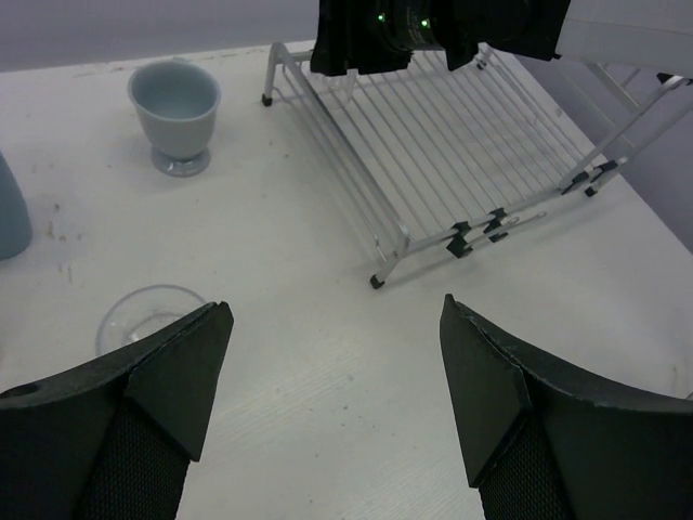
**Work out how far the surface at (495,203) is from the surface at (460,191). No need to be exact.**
5 centimetres

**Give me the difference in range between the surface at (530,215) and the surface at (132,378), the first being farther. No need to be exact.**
52 centimetres

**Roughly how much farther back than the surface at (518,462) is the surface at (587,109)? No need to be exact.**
68 centimetres

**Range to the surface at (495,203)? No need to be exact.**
59 centimetres

